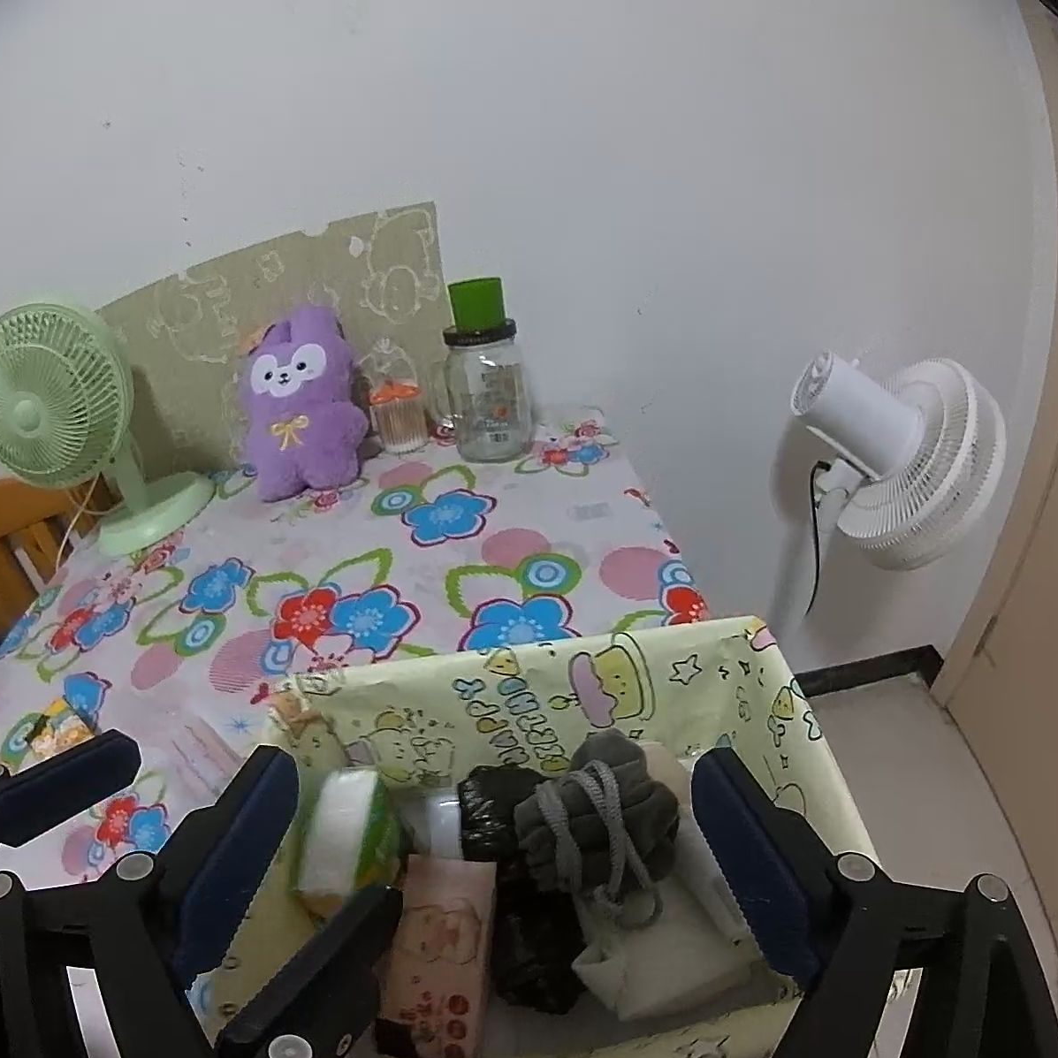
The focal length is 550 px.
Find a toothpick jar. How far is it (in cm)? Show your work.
Position in the image: (399, 415)
Opposite edges: (370, 418), (425, 413)
Span in the image = sqrt((425 - 370)^2 + (418 - 413)^2) = 55 px
Physical span: about 6.1 cm
Depth = focal length * physical span / span in the image = 550 * 6.1 / 55 = 61.0 cm
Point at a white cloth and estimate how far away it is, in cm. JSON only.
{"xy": [675, 938], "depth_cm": 16.1}
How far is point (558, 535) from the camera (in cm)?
43.1
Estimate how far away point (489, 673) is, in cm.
20.2
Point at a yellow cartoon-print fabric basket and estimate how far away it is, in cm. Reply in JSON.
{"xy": [498, 708], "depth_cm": 21.1}
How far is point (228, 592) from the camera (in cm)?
43.6
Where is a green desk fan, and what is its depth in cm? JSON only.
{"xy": [48, 398], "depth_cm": 36.8}
